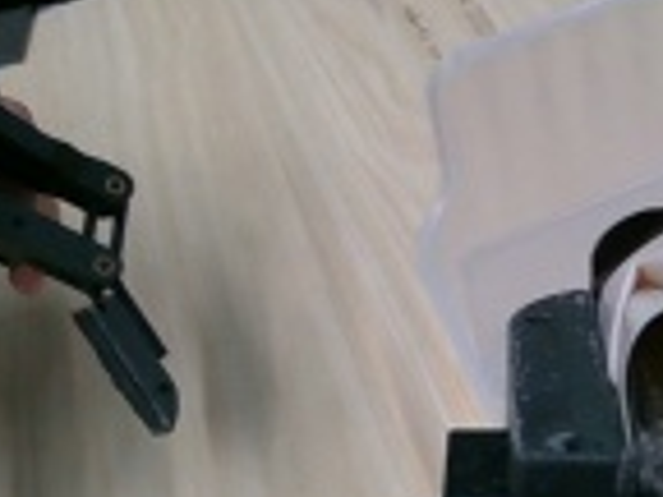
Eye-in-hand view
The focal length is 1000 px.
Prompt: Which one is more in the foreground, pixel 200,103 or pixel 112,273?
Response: pixel 112,273

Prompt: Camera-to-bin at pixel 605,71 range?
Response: 10.7 inches

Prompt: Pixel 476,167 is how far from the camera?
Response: 10.9 inches

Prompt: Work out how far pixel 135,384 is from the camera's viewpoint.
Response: 10.8 inches

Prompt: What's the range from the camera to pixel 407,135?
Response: 15.2 inches

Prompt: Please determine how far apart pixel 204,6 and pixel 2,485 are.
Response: 9.9 inches

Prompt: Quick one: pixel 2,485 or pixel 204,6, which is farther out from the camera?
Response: pixel 204,6

